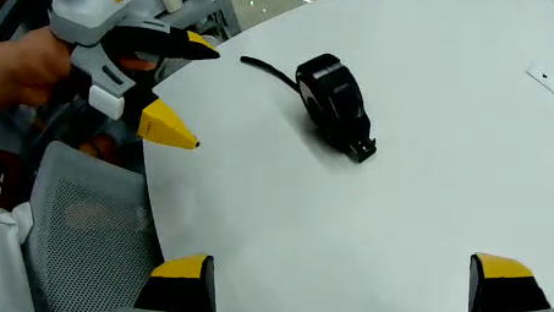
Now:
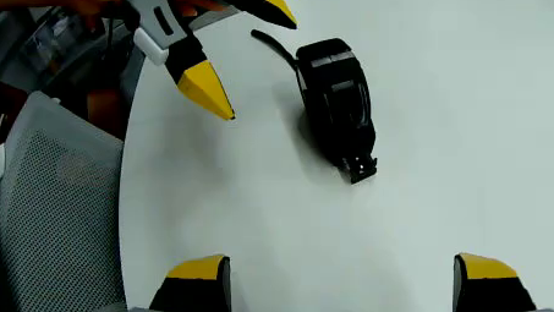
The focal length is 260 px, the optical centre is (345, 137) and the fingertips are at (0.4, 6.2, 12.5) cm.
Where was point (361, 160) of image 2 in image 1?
[363, 143]
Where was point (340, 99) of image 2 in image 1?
[341, 99]
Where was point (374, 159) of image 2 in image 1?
[373, 140]
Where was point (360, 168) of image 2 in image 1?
[363, 149]
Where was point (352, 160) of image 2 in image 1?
[356, 145]
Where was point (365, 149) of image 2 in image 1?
[364, 134]
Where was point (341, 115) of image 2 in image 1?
[344, 111]
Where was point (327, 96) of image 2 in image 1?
[331, 98]
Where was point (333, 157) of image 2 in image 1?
[339, 146]
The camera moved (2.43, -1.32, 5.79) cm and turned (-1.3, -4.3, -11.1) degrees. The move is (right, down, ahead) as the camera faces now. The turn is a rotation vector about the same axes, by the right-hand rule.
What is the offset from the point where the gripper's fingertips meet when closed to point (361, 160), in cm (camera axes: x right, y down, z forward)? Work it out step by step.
Same point in image 1: (363, 143)
Lens distortion: small
Corrected for the turn = (363, 143) rotated by (1.3, 4.3, 11.1) degrees = (382, 142)
Disparity in x = 382 − 361 = 21 px
Pixels from centre = 382 − 345 = 37 px
Depth = (focal length × move right − pixels from centre × move ahead) ÷ disparity = (260 × 2.43 − 37 × 5.79) ÷ 21 = (631.8 − 214.23) ÷ 21 = 417.57 ÷ 21 = 19.9 cm
Right of the camera = (x − centre x) × depth ÷ focal length = (361 − 345) × 19.9 ÷ 260 = 1.2 cm
Down from the camera = (y − centre y) × depth ÷ focal length = (160 − 137) × 19.9 ÷ 260 = 1.8 cm
From the fingertips = (right, down, depth) − fingertips = (1.2, 1.8, 19.9) − (0.4, 6.2, 12.5) = (0.8, -4.4, 7.4) cm
Between the fingers? no
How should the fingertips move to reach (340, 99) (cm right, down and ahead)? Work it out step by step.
Same point in image 1: (341, 99)
Lens distortion: small
Corrected for the turn = (341, 99) rotated by (1.3, 4.3, 11.1) degrees = (368, 95)
Disparity in x = 368 − 340 = 28 px
Pixels from centre = 368 − 345 = 23 px
Depth = (focal length × move right − pixels from centre × move ahead) ÷ disparity = (260 × 2.43 − 23 × 5.79) ÷ 28 = (631.8 − 133.17) ÷ 28 = 498.63 ÷ 28 = 17.8 cm
Right of the camera = (x − centre x) × depth ÷ focal length = (340 − 345) × 17.8 ÷ 260 = -0.3 cm
Down from the camera = (y − centre y) × depth ÷ focal length = (99 − 137) × 17.8 ÷ 260 = -2.6 cm
From the fingertips = (right, down, depth) − fingertips = (-0.3, -2.6, 17.8) − (0.4, 6.2, 12.5) = (-0.7, -8.8, 5.3) cm
Between the fingers? no
